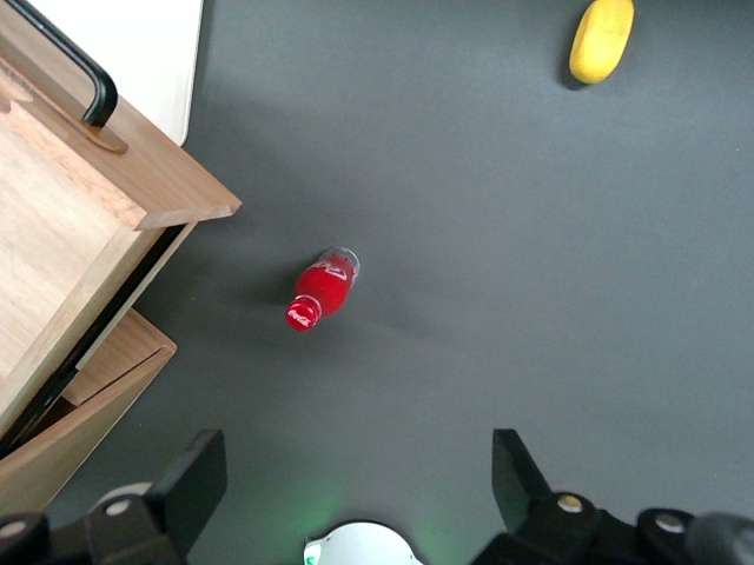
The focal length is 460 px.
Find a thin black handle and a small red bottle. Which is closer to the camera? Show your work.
Thin black handle: at (103, 105), depth: about 28.2 cm
Small red bottle: at (323, 285), depth: about 44.5 cm
Comparison: 28.2 < 44.5
Closer: thin black handle
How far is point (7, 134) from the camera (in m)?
0.350
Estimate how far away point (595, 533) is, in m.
0.089
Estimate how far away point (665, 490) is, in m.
0.638
